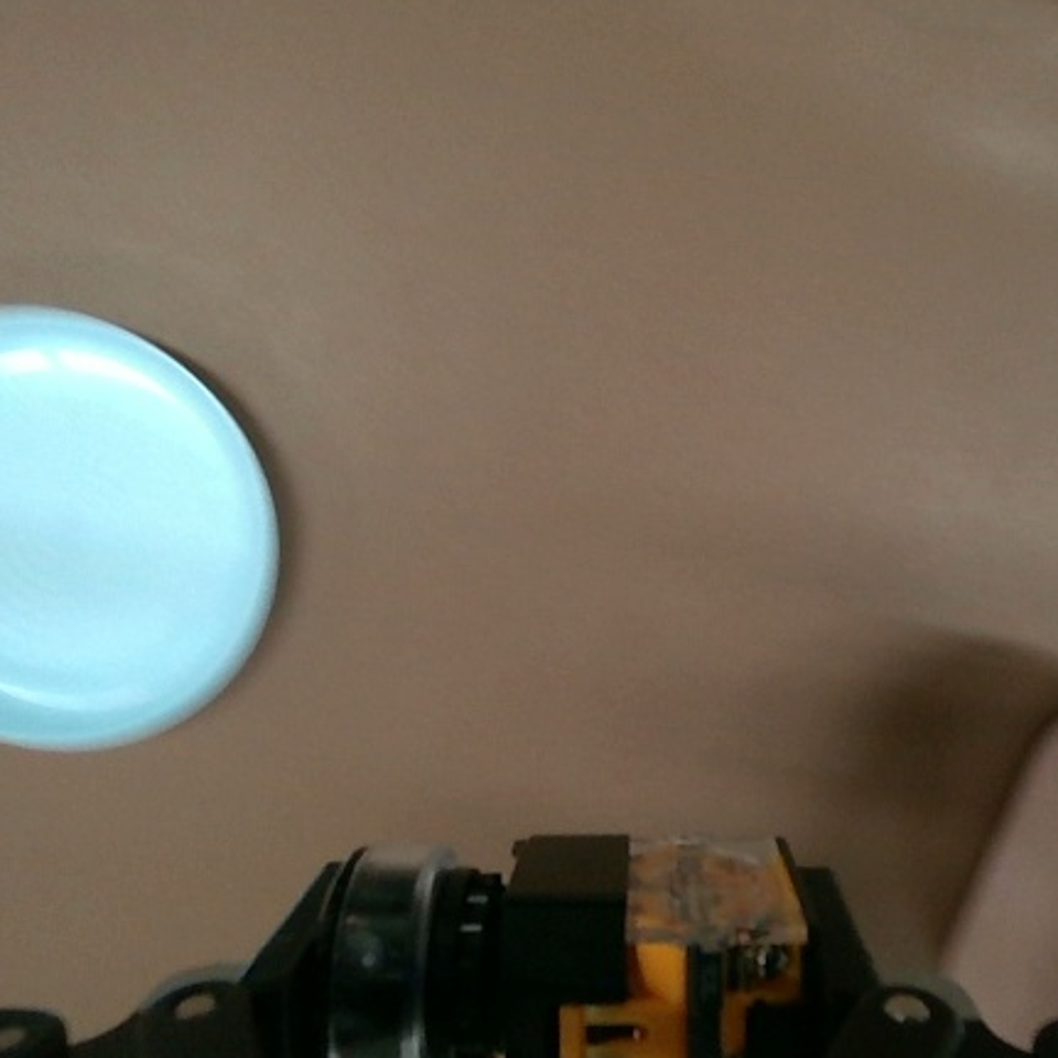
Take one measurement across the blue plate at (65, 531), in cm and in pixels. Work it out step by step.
Physical size ~ 18.7 cm
Edges: (60, 312), (60, 747)
Size in the image = 747 - 312 = 435 px
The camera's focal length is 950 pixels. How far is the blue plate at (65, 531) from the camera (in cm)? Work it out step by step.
Distance from the camera = focal length * physical size / size in the image = 950 * 18.7 / 435 = 40.8 cm
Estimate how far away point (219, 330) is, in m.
0.411
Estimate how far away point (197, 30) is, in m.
0.393
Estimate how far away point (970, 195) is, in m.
0.437
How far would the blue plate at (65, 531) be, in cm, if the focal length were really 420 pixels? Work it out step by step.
Distance from the camera = focal length * physical size / size in the image = 420 * 18.7 / 435 = 18.1 cm
